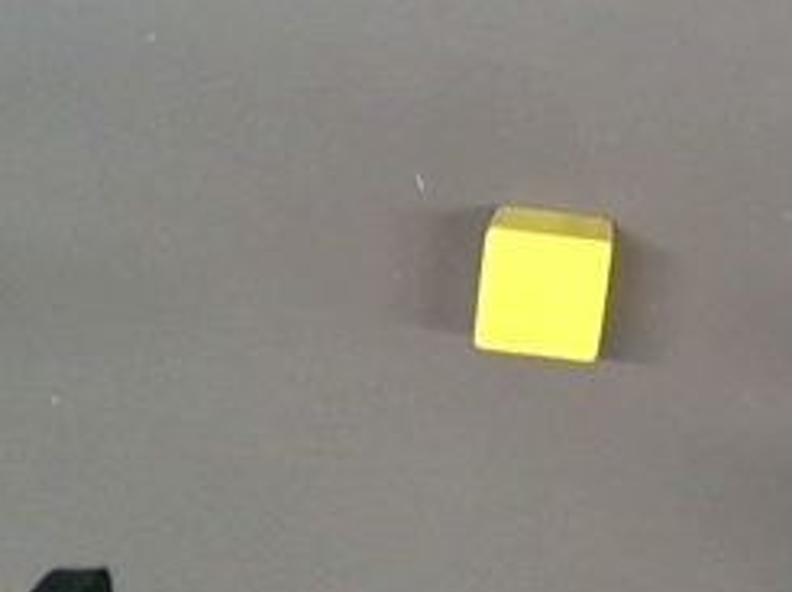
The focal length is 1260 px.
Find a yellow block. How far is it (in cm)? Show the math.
Position in the image: (544, 286)
Edge pixels: (482, 276), (604, 291)
Apparent size = sqrt((604 - 482)**2 + (291 - 276)**2) = 123 px
Physical size ~ 4.9 cm
Distance = focal length * physical size / apparent size = 1260 * 4.9 / 123 = 50.2 cm
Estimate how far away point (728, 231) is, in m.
0.535
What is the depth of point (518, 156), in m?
0.535
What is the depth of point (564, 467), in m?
0.554
